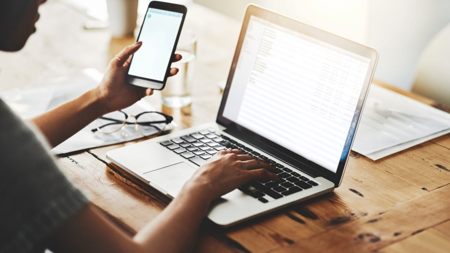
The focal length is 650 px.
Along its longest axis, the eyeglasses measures 131 mm.
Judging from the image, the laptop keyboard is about 247 mm long.
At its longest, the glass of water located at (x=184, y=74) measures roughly 143 mm.
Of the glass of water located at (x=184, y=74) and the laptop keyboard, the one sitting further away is the glass of water.
